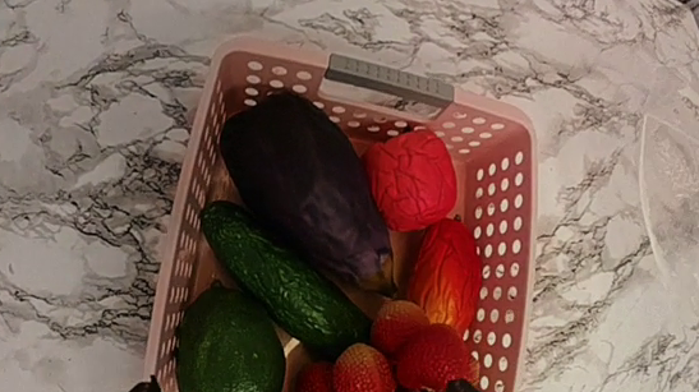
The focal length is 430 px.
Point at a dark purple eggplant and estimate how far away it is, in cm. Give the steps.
Location: (294, 166)
Opposite edges: (259, 104), (361, 287)
Apparent span = √((361 − 259)² + (287 − 104)²) = 210 px
Actual span ≈ 12.7 cm
Distance = focal length × actual span / apparent span = 430 × 12.7 / 210 = 26.0 cm
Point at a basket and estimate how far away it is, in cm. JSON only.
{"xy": [487, 134], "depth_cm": 27.8}
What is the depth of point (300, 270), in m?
0.255
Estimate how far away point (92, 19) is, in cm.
31.6
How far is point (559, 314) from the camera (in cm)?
31.8
